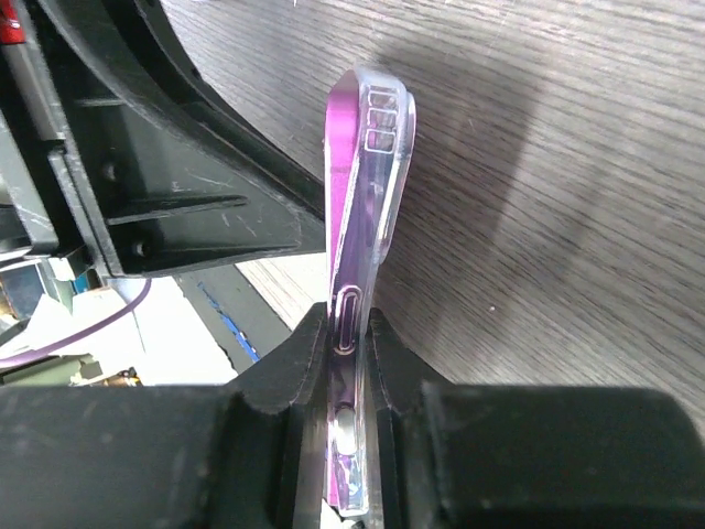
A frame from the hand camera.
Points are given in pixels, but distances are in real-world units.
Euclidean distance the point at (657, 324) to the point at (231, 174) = 134 millimetres.
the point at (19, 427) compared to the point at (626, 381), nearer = The point at (19, 427).
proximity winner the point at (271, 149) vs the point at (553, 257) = The point at (553, 257).
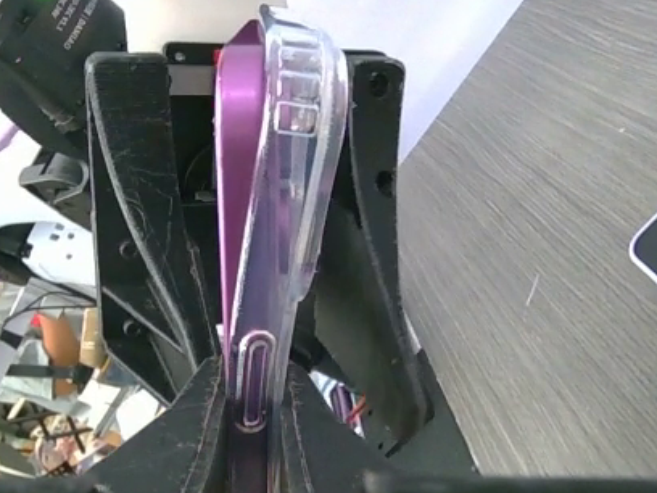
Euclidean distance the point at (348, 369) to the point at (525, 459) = 230 millimetres.
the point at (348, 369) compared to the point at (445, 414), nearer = The point at (348, 369).
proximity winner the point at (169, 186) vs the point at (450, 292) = The point at (169, 186).
